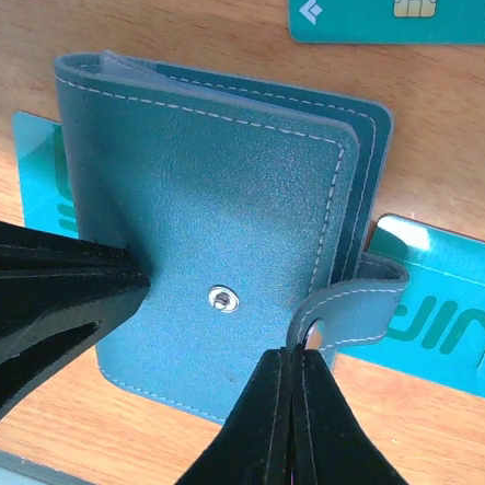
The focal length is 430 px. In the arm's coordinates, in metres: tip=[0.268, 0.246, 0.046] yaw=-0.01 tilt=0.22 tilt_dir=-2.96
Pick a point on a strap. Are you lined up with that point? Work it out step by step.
Strap: at (348, 308)
Going straight down, the gripper lands at: (303, 327)
Gap right in the picture ≈ 0.011 m
Gap up in the picture ≈ 0.007 m
Picture right, in the arm's axes = (cos(yaw), sin(yaw)) = (cos(-0.01), sin(-0.01)) = (1.000, -0.010)
Picture up, in the arm's axes = (-sin(yaw), cos(yaw)) = (0.010, 1.000)
Move = gap right × picture right + gap up × picture up = 0.011 × (1.000, -0.010) + 0.007 × (0.010, 1.000) = (0.011, 0.007) m
Target = tip + move = (0.268, 0.246) + (0.011, 0.007) = (0.279, 0.253) m
Length of the move = √(0.011² + 0.007²) = 0.013 m
Lined up (within 0.02 m)? 0.013 < 0.02, so yes
